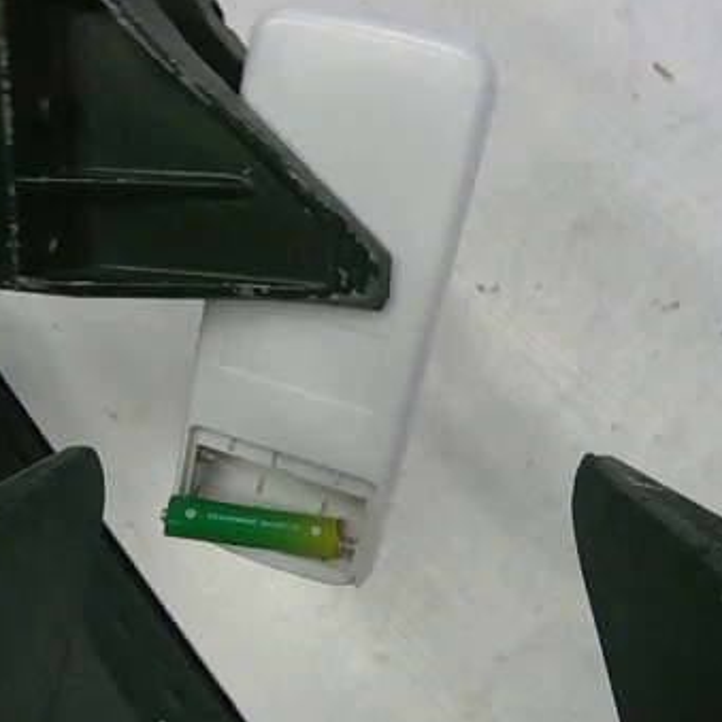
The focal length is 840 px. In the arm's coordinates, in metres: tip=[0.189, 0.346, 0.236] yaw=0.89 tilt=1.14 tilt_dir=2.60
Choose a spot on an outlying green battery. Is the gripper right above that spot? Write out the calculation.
Outlying green battery: at (301, 535)
Where the gripper would land: (395, 494)
Gap right in the picture ≈ -0.024 m
Gap up in the picture ≈ -0.009 m
Picture right, in the arm's axes = (cos(yaw), sin(yaw)) = (cos(0.89), sin(0.89)) = (0.629, 0.777)
Picture up, in the arm's axes = (-sin(yaw), cos(yaw)) = (-0.777, 0.629)
Move = gap right × picture right + gap up × picture up = -0.024 × (0.629, 0.777) + (-0.009) × (-0.777, 0.629) = (-0.008, -0.024) m
Target = tip + move = (0.189, 0.346) + (-0.008, -0.024) = (0.181, 0.322) m
Distance to move = √((-0.008)² + (-0.024)²) = 0.025 m
Lined up (within 0.02 m)? 0.025 ≥ 0.02, so no
